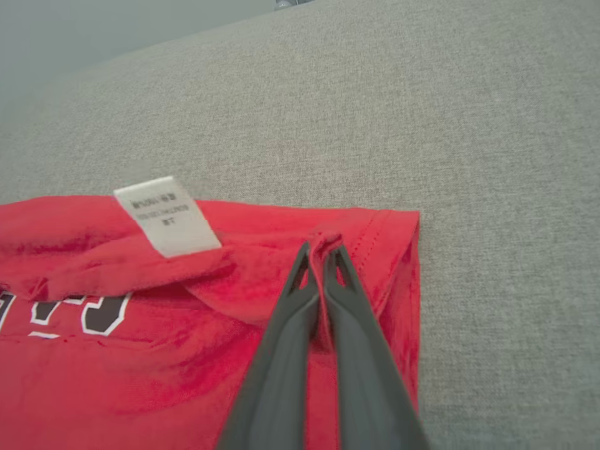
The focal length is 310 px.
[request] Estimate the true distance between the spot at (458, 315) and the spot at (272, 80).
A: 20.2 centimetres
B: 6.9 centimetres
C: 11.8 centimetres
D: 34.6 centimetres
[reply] A
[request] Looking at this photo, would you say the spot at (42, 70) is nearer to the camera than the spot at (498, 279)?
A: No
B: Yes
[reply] A
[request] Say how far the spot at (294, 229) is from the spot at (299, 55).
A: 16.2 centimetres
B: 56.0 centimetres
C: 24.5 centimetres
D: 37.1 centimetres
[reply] A
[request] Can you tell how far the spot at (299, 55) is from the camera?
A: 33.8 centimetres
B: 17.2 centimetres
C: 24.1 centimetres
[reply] C
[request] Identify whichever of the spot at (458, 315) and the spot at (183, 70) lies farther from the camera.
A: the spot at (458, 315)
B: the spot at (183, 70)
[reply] B
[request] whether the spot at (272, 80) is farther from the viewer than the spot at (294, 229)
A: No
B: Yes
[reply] B
